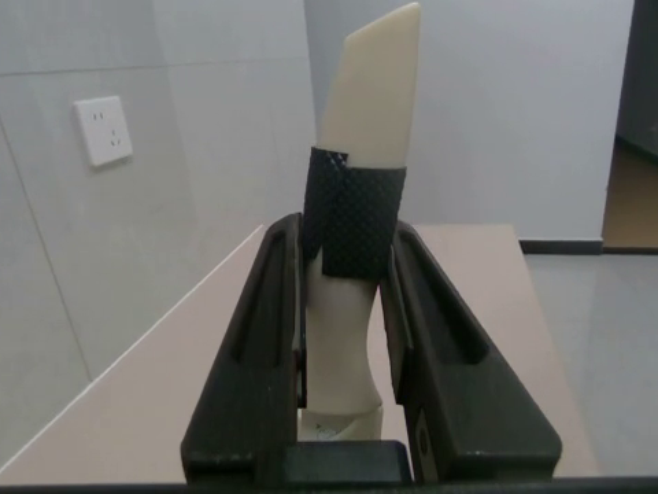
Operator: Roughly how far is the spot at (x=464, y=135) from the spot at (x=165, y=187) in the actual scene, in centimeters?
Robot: about 154.0 centimeters
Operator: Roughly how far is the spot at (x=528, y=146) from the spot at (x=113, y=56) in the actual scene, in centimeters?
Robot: about 180.3 centimeters
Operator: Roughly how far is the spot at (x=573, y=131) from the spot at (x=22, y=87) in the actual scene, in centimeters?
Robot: about 203.8 centimeters
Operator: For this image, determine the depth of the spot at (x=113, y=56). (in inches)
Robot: about 22.7 inches
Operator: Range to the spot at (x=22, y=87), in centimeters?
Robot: about 45.3 centimeters
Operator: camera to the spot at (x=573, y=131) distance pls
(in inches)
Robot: about 76.3 inches
